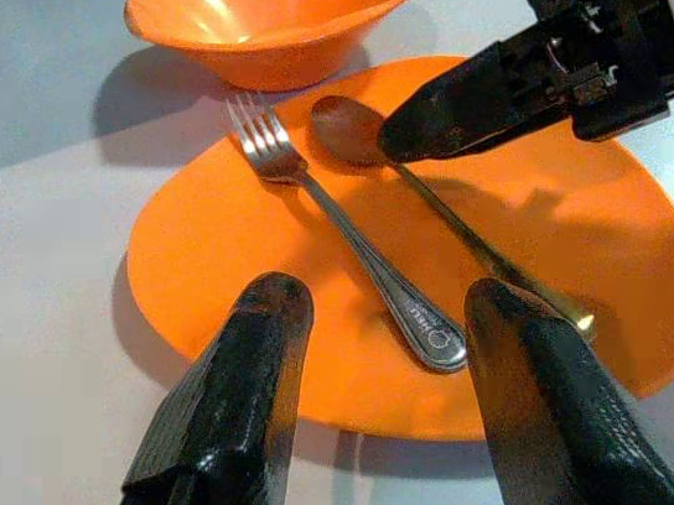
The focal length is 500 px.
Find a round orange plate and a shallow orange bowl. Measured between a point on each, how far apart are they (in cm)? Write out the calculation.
Round orange plate: at (571, 208), depth ≈ 22.0 cm
Shallow orange bowl: at (271, 26), depth ≈ 37.4 cm
Difference across the image ≈ 21.5 cm
Depth difference = 37.4 - 22.0 = 15.4 cm
Distance = √(difference across the image² + depth difference²) = √(21.5² + 15.4²) = 26.4 cm
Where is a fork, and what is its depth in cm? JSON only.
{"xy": [434, 338], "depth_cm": 18.1}
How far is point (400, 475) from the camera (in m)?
0.160
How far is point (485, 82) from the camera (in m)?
0.179
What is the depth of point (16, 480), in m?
0.175
